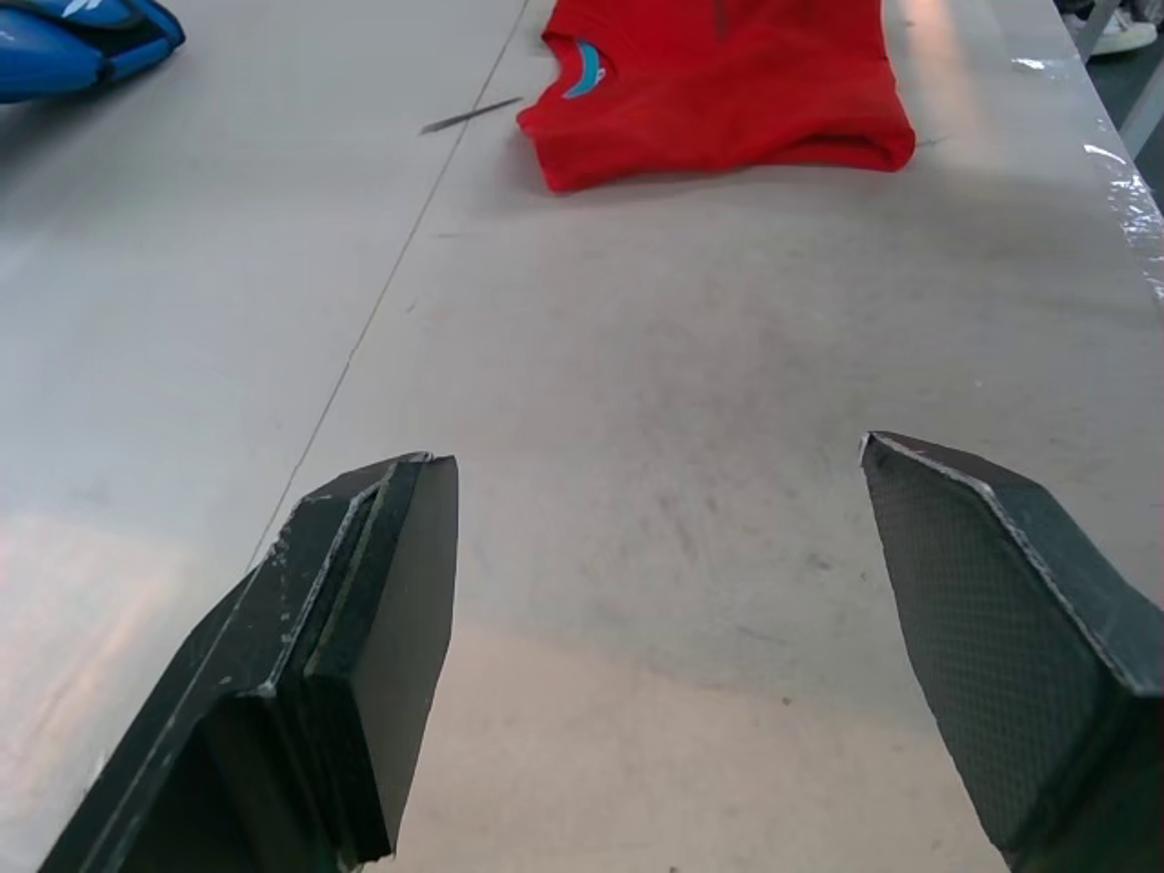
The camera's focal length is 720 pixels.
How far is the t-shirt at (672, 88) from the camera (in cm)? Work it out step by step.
Real size ≈ 22.0 cm
Endpoints: (539, 98), (891, 74)
Size in the image = √((891 - 539)² + (98 - 74)²) = 353 px
Depth = focal length × real size / size in the image = 720 × 22.0 / 353 = 44.9 cm
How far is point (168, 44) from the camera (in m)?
0.521
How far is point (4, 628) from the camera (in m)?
0.264
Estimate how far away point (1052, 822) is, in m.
0.063
